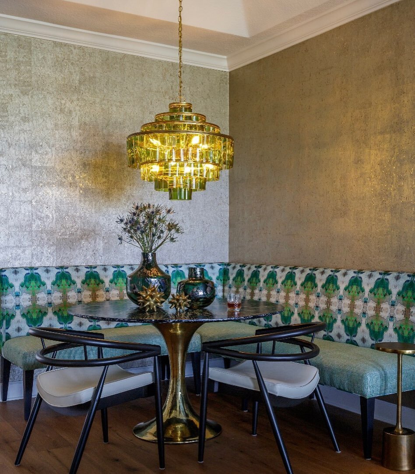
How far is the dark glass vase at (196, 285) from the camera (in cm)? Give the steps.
Endpoints: (195, 266), (195, 309)
Actual size ≈ 24.0 cm
Size in the image = 309 - 266 = 43 px
Focal length ≈ 560 px
Distance from the camera = focal length × actual size / size in the image = 560 × 24.0 / 43 = 312.6 cm
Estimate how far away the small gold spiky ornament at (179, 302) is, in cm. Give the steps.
Endpoints: (168, 302), (190, 302)
Actual size ≈ 11.6 cm
Size in the image = 190 - 168 = 22 px
Distance from the camera = focal length × actual size / size in the image = 560 × 11.6 / 22 = 295.3 cm
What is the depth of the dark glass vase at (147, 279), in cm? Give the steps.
Endpoints: (154, 252), (136, 304)
Actual size ≈ 31.2 cm
Size in the image = √((154 - 136)² + (304 - 252)²) = 55 px
Distance from the camera = focal length × actual size / size in the image = 560 × 31.2 / 55 = 317.7 cm
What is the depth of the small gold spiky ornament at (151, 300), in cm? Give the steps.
Endpoints: (137, 299), (165, 299)
Actual size ≈ 15.0 cm
Size in the image = 165 - 137 = 28 px
Distance from the camera = focal length × actual size / size in the image = 560 × 15.0 / 28 = 300.0 cm
